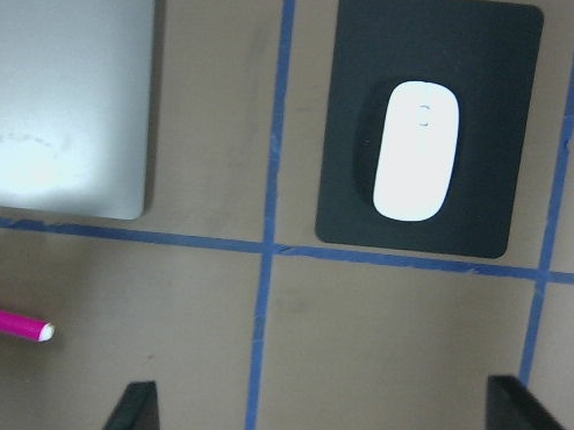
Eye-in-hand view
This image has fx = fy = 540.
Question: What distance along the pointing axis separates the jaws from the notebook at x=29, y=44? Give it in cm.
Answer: 28.4cm

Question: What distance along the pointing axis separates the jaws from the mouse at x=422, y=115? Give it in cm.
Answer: 26.9cm

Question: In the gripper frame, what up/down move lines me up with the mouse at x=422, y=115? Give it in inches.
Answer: Up: 3.8in

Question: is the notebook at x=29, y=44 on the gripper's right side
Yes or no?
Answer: No

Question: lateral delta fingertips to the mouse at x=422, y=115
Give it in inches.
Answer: Right: 3.9in

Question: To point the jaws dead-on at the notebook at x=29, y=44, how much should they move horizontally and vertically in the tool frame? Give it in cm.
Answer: Left: 21.2cm and up: 15.4cm

